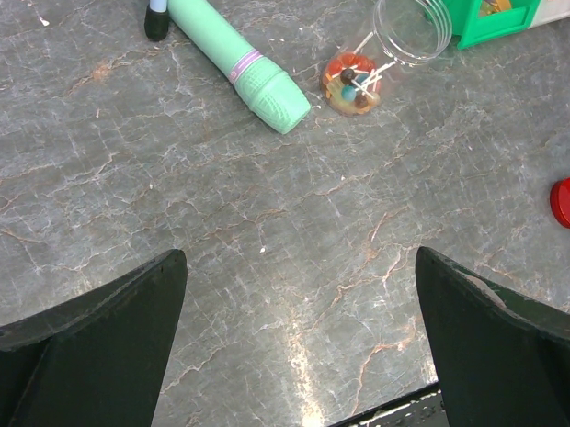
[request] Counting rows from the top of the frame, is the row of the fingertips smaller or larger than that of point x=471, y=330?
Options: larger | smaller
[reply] smaller
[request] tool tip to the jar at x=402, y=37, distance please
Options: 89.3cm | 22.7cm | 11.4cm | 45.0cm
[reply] 22.7cm
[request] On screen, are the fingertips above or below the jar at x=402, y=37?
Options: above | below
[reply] below
